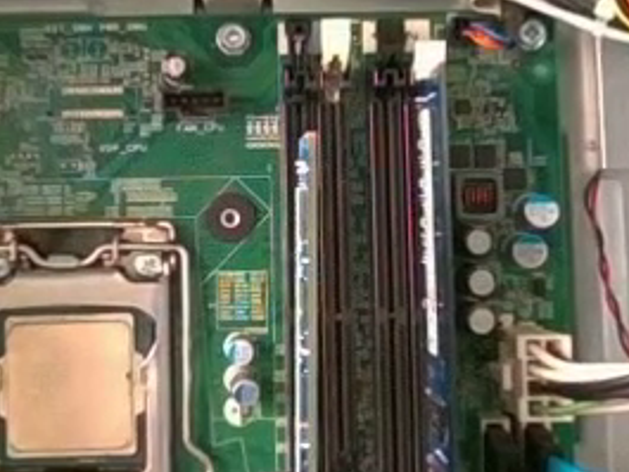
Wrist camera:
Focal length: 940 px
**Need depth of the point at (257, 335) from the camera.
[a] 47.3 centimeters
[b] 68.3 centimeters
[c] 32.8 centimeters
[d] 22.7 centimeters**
d

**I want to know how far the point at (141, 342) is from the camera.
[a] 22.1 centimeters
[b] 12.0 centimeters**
a

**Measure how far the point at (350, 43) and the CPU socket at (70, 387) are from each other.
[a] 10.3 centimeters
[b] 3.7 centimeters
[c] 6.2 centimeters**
a

